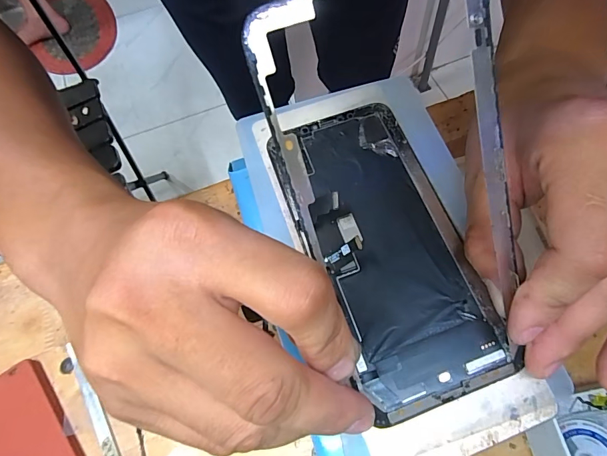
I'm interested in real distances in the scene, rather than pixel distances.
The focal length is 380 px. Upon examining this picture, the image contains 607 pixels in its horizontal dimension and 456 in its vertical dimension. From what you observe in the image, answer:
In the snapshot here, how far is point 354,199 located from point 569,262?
0.100 m

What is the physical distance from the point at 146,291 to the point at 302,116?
5.51 inches

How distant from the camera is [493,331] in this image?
0.163 metres

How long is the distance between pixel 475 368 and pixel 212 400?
10.7 centimetres

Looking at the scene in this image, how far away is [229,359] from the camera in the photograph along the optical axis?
0.374ft

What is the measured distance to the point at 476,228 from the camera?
0.531 ft

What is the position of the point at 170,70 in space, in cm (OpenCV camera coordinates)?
(-45.5, -54.4, 136.4)

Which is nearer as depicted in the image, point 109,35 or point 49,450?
point 49,450

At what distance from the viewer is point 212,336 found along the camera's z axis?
0.382ft

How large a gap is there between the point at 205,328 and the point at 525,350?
12.7 cm

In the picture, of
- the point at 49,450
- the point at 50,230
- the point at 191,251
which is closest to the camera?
the point at 191,251

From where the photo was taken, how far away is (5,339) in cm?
32.8

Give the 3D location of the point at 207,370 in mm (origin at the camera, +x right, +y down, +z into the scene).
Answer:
(-28, 42, 115)

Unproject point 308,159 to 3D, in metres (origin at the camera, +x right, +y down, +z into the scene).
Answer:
(0.003, -0.037, 0.207)

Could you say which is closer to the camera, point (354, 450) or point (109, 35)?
point (354, 450)

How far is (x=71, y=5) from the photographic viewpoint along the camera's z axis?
4.931 feet

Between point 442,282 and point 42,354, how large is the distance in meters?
0.314

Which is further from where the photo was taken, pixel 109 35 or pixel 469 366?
pixel 109 35

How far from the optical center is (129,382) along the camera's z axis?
0.121 metres

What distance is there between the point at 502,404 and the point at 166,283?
14.0cm

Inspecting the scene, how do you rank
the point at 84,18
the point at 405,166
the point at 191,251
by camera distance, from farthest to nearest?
the point at 84,18 → the point at 405,166 → the point at 191,251

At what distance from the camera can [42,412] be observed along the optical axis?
295 millimetres

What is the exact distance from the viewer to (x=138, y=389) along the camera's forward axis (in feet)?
0.398
